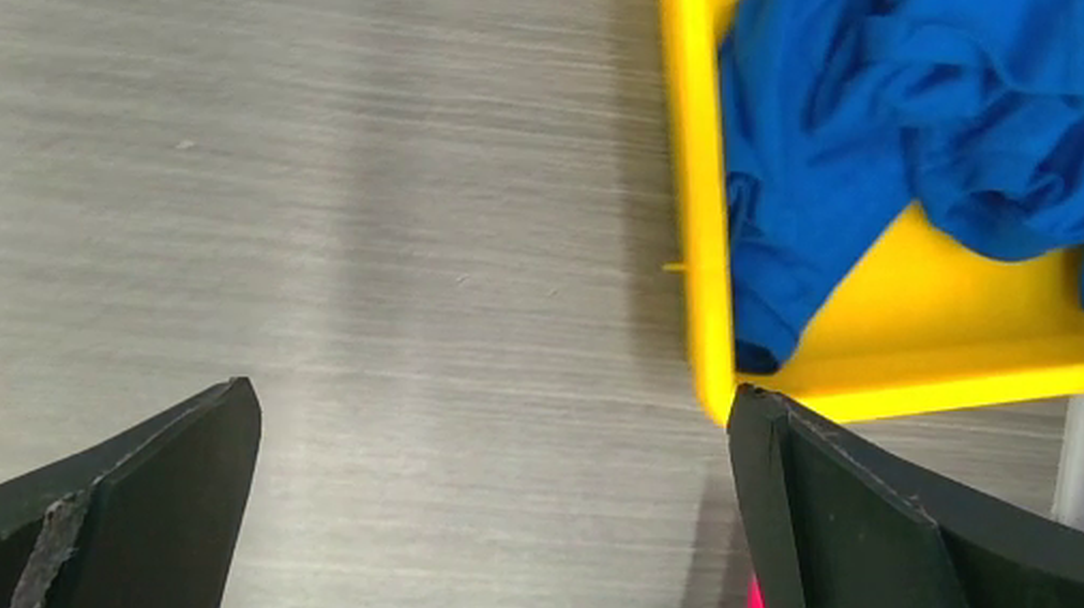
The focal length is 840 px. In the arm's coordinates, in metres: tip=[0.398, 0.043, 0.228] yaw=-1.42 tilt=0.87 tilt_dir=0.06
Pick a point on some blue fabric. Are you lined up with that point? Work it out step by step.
Blue fabric: at (947, 46)
Going straight down, the gripper lands at: (449, 347)
Gap right in the picture ~ 0.186 m
Gap up in the picture ~ 0.118 m
Picture right, in the arm's axes = (cos(yaw), sin(yaw)) = (cos(-1.42), sin(-1.42)) = (0.150, -0.989)
Picture up, in the arm's axes = (-sin(yaw), cos(yaw)) = (0.989, 0.150)
Move = gap right * picture right + gap up * picture up = 0.186 * (0.150, -0.989) + 0.118 * (0.989, 0.150) = (0.145, -0.166) m
Goal = tip + move = (0.398, 0.043) + (0.145, -0.166) = (0.543, -0.123) m
Distance to move = sqrt(0.145**2 + (-0.166)**2) = 0.220 m
Lined up (within 0.02 m)? 0.220 >= 0.02, so no
